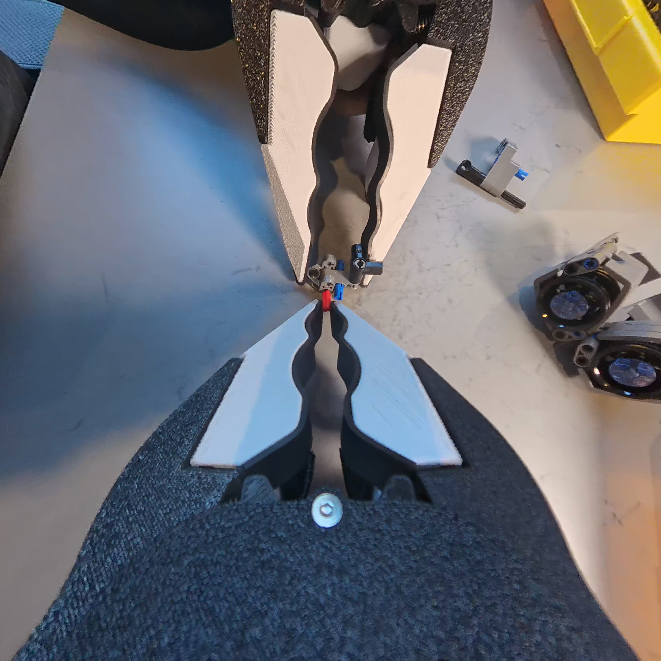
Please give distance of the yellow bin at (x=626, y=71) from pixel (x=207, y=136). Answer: Around 299 mm.
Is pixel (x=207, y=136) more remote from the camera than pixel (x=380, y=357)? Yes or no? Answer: Yes.
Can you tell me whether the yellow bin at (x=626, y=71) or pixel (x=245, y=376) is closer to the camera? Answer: Pixel (x=245, y=376).
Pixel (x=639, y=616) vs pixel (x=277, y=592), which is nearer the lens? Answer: Pixel (x=277, y=592).
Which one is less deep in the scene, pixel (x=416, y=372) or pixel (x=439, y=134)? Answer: Pixel (x=416, y=372).
